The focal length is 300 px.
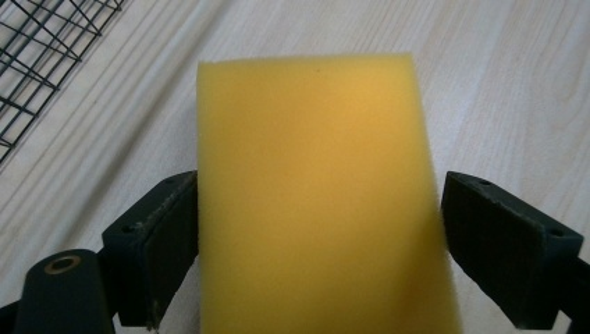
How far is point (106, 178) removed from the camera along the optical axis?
0.113m

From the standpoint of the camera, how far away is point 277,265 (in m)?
0.077

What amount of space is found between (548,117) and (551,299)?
0.331ft

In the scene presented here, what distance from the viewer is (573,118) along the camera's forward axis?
131 mm

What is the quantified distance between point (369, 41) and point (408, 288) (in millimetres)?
102

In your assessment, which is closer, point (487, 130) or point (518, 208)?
point (518, 208)

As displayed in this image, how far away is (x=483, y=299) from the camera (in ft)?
0.372

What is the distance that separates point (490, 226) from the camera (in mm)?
74

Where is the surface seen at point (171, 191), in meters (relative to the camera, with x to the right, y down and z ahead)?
(-0.032, 0.006, 0.079)

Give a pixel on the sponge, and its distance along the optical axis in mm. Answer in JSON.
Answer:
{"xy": [313, 202], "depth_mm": 80}

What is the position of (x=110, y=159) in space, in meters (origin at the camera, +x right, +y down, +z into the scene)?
(-0.070, -0.003, 0.114)

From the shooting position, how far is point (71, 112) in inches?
4.60

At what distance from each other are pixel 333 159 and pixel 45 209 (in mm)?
107

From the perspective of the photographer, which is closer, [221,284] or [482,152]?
[221,284]

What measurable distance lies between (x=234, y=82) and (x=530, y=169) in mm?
125

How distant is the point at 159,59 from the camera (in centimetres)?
12.3

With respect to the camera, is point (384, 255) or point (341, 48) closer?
point (384, 255)

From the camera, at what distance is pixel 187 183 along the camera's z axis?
0.275ft
